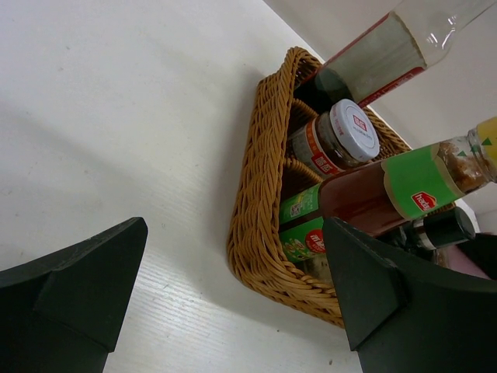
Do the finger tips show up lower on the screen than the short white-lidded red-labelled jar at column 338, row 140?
Yes.

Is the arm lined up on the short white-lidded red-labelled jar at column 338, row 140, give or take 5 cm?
No.

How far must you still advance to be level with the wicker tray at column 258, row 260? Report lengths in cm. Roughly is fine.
2 cm.

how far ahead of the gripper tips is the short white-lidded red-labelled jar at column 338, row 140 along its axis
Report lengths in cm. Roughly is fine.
12 cm.

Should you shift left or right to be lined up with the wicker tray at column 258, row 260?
Right.

